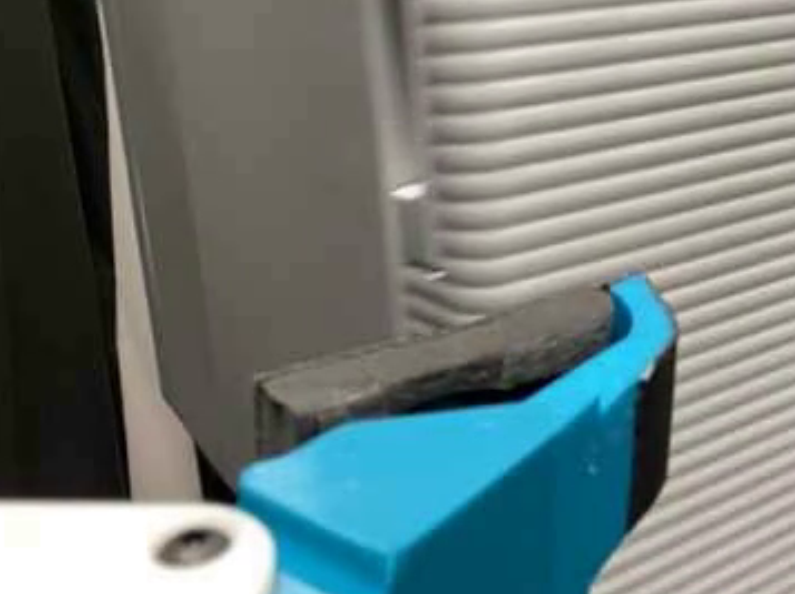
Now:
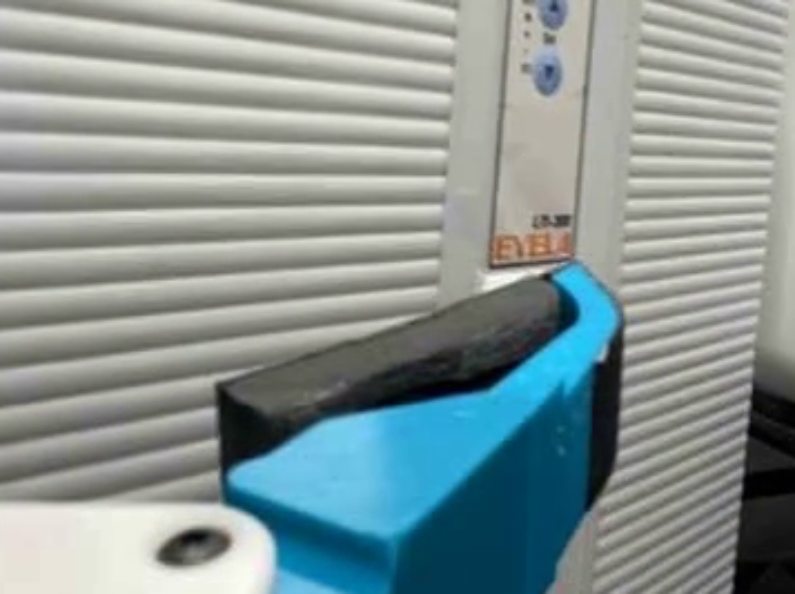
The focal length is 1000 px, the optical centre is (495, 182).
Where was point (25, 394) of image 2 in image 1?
[517, 105]
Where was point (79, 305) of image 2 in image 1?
[545, 35]
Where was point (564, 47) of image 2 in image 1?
out of view
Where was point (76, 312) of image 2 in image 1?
[544, 40]
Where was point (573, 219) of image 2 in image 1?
out of view
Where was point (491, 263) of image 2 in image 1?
out of view
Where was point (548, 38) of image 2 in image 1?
out of view
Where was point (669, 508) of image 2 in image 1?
out of view
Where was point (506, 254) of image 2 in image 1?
out of view
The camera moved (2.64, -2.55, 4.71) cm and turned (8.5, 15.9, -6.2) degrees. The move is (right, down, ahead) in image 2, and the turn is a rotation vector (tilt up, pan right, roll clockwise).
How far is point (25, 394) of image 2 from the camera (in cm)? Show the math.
Match in image 1: (517, 105)
Lens distortion: small
Without the rotation = (517, 105) rotated by (-8.5, -15.9, 6.2) degrees = (234, 242)
Parallax in x = 234 - 25 = 209 px
Pixels from centre = 234 - 495 = -261 px
Depth = (focal length * move right - pixels from centre * move ahead) / parallax = (1000 * 2.64 - (-261) * 4.71) / 209 = (2640 - (-1229.31)) / 209 = 3869.31 / 209 = 18.5 cm
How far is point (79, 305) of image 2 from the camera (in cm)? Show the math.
Match in image 1: (545, 35)
Lens distortion: small
Without the rotation = (545, 35) rotated by (-8.5, -15.9, 6.2) degrees = (272, 174)
Parallax in x = 272 - 79 = 193 px
Pixels from centre = 272 - 495 = -223 px
Depth = (focal length * move right - pixels from centre * move ahead) / parallax = (1000 * 2.64 - (-223) * 4.71) / 193 = (2640 - (-1050.33)) / 193 = 3690.33 / 193 = 19.1 cm
